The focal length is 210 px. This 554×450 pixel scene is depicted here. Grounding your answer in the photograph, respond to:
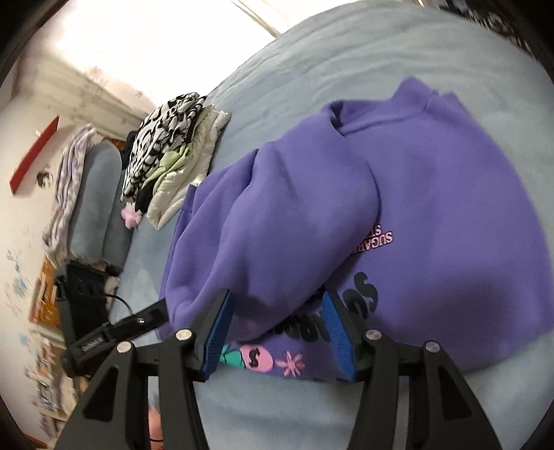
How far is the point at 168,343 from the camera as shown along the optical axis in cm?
6.7

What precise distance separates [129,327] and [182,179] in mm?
387

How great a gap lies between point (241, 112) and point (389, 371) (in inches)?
23.82

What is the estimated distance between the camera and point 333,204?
15.4 cm

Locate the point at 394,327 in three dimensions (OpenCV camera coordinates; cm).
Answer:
(8.1, 6.1, 12.1)

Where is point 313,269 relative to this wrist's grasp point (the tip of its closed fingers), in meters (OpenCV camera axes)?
(0.024, -0.014, 0.017)

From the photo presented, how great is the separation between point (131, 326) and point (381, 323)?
0.201 metres

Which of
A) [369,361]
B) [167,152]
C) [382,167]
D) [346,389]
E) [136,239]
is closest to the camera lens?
[369,361]

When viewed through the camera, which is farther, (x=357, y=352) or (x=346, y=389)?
(x=346, y=389)

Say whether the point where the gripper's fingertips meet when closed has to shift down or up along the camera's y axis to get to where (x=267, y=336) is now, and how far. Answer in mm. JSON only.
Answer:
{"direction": "down", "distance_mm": 50}

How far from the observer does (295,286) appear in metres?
0.147

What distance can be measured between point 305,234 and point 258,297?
0.056 metres

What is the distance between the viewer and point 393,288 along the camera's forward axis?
0.133 metres

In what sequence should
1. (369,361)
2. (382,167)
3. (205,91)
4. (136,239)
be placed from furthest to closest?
1. (205,91)
2. (136,239)
3. (382,167)
4. (369,361)

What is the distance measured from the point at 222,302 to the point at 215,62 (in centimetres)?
138.6

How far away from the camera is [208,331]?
0.080m

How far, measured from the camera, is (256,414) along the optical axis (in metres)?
0.145

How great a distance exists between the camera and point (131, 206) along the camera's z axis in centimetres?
79.1

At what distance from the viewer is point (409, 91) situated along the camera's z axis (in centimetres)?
15.8

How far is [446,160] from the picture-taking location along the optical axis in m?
0.131

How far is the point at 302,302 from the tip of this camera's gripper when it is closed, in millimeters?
34

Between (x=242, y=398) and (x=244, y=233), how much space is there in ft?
0.532

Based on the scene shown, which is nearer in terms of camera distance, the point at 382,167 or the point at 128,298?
the point at 382,167

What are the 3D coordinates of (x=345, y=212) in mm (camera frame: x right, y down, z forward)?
(49, -19, 149)

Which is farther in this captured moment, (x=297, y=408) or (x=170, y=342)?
(x=297, y=408)

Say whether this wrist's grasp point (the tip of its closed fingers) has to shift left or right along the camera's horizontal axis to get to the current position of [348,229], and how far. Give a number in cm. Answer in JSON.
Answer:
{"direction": "right", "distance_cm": 5.0}

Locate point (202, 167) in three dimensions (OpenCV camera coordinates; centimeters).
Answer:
(-17.9, -17.0, 46.6)
